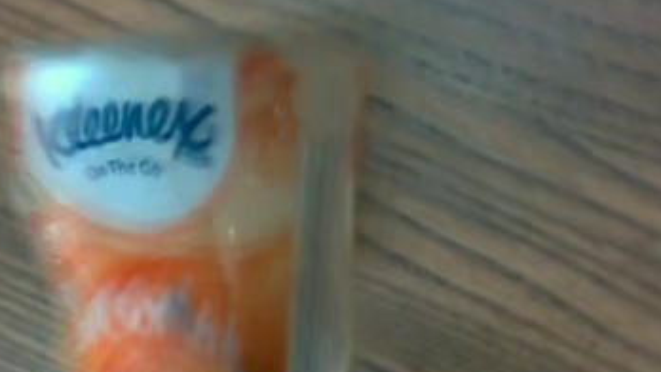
depth of the spot at pixel (x=378, y=204) = 158 mm
the spot at pixel (x=8, y=147) depth estimate = 154 mm
the spot at pixel (x=356, y=63) z distance from camera = 154 mm
